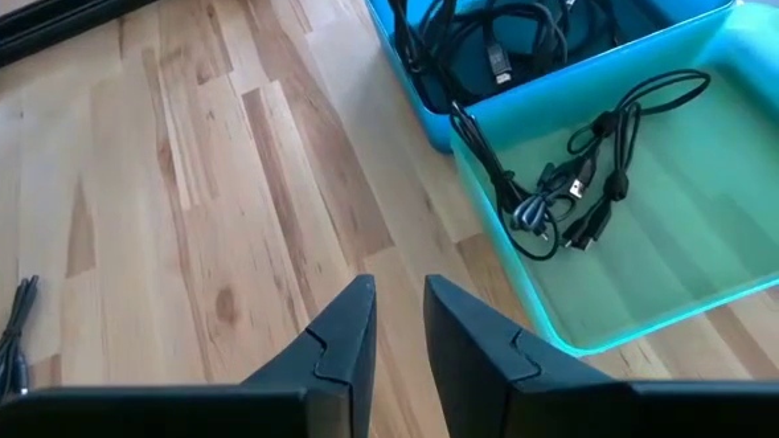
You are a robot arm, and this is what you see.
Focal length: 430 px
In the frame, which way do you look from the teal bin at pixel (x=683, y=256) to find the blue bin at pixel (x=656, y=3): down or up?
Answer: Up.
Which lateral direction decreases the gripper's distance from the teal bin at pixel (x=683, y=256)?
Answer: Right.
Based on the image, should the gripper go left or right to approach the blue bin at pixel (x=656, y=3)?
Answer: Right.
